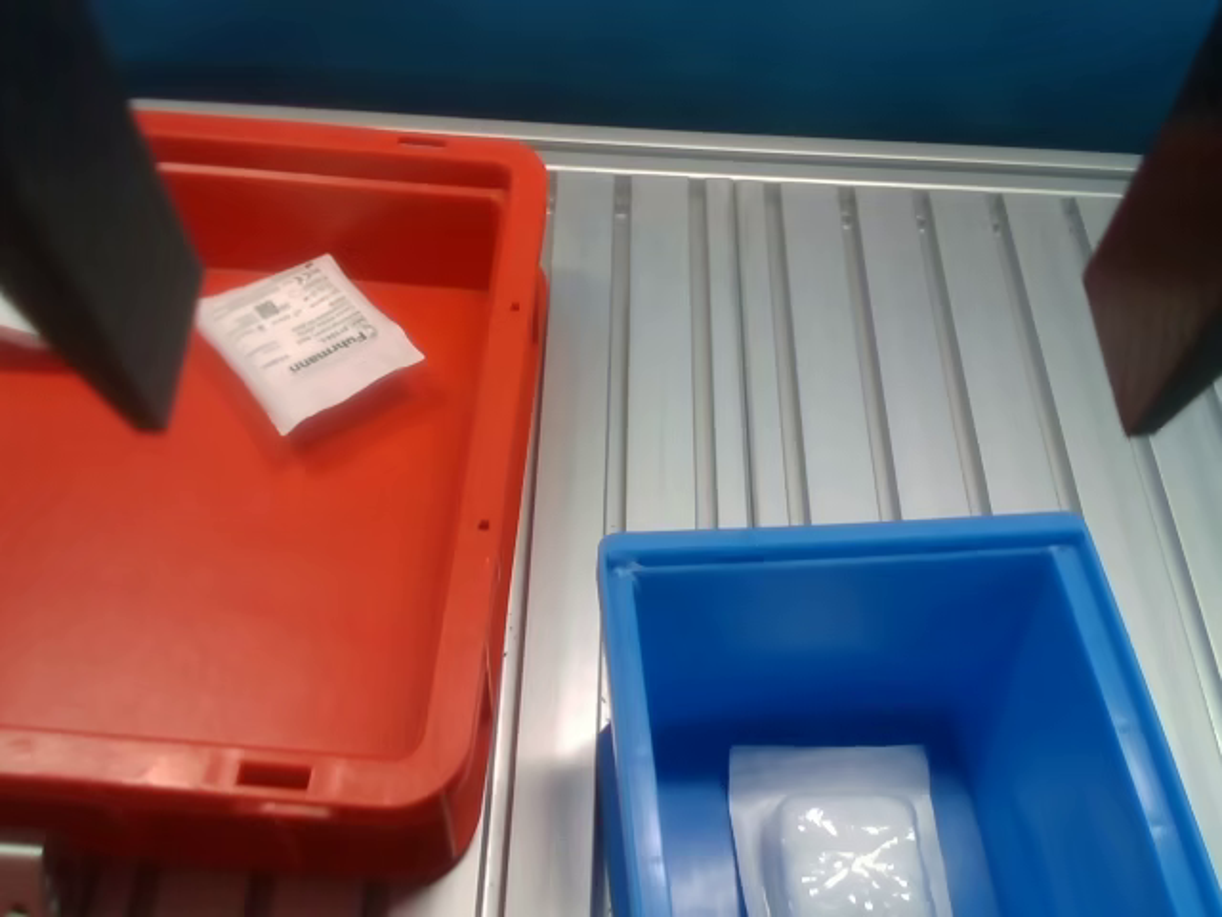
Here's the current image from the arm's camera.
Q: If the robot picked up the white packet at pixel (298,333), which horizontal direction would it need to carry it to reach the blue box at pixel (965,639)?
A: right
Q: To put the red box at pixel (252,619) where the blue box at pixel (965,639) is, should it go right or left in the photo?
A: right
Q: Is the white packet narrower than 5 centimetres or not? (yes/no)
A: no
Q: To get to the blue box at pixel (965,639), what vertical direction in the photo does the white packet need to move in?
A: down
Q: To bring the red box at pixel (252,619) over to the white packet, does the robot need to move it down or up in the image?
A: up
